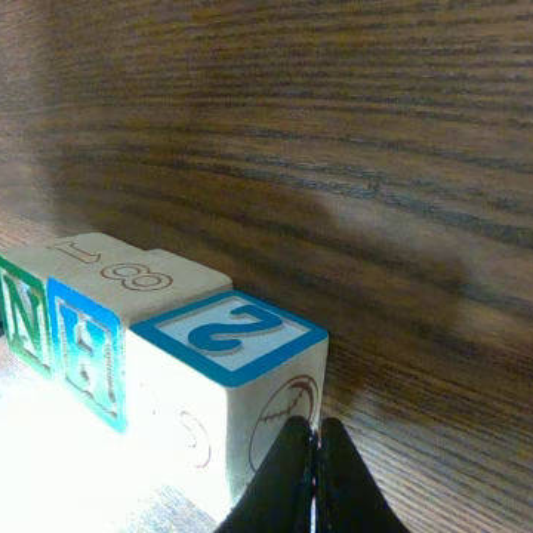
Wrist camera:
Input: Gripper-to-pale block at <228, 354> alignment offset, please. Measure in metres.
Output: 0.015 meters left and 0.020 meters up in the gripper's own frame.
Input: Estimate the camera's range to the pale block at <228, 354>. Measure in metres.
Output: Somewhere near 0.088 meters.
